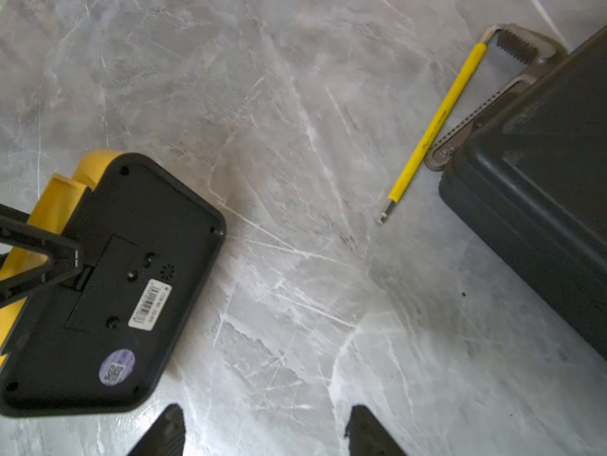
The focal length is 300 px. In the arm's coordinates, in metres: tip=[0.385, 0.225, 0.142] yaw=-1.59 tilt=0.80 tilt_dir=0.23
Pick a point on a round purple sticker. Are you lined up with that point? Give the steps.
Round purple sticker: at (117, 367)
Going straight down, the gripper lands at: (311, 384)
Gap right in the image ≈ -0.129 m
Gap up in the image ≈ 0.010 m
Image right, in the arm's axes = (cos(yaw), sin(yaw)) = (cos(-1.59), sin(-1.59)) = (-0.019, -1.000)
Image up, in the arm's axes = (-sin(yaw), cos(yaw)) = (1.000, -0.019)
Move = gap right * image right + gap up * image up = -0.129 * (-0.019, -1.000) + 0.010 * (1.000, -0.019) = (0.012, 0.129) m
Goal = tip + move = (0.385, 0.225) + (0.012, 0.129) = (0.397, 0.354) m
Distance to move = sqrt(0.012^2 + 0.129^2) = 0.130 m
Lined up (within 0.02 m)? 0.130 >= 0.02, so no
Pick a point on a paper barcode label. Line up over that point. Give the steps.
Paper barcode label: at (155, 295)
Going straight down, the gripper lands at: (311, 384)
Gap right in the image ≈ -0.105 m
Gap up in the image ≈ 0.056 m
Image right, in the arm's axes = (cos(yaw), sin(yaw)) = (cos(-1.59), sin(-1.59)) = (-0.019, -1.000)
Image up, in the arm's axes = (-sin(yaw), cos(yaw)) = (1.000, -0.019)
Move = gap right * image right + gap up * image up = -0.105 * (-0.019, -1.000) + 0.056 * (1.000, -0.019) = (0.058, 0.104) m
Goal = tip + move = (0.385, 0.225) + (0.058, 0.104) = (0.443, 0.329) m
Distance to move = sqrt(0.058^2 + 0.104^2) = 0.119 m
Lined up before the move (within 0.02 m)? 0.119 >= 0.02, so no
